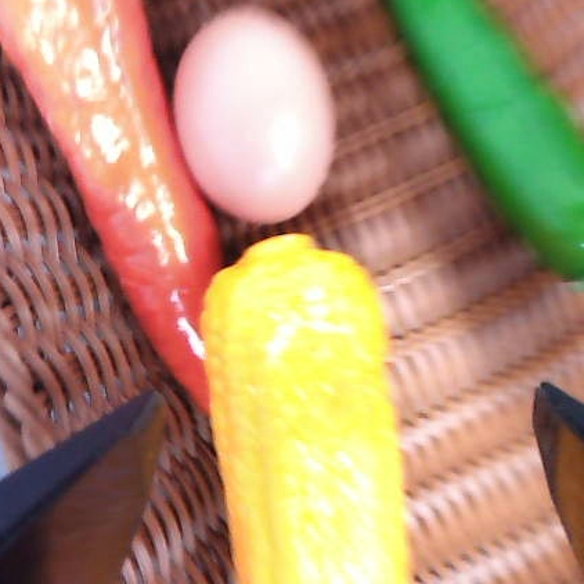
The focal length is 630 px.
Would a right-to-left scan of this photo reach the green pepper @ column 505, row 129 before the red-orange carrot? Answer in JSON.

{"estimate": "yes"}

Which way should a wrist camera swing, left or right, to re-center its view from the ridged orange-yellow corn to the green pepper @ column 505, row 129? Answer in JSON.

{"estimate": "right"}

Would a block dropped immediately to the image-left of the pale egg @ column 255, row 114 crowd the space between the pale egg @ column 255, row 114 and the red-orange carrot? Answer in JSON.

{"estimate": "yes"}

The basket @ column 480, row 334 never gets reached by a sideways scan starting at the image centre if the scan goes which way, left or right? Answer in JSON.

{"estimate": "left"}

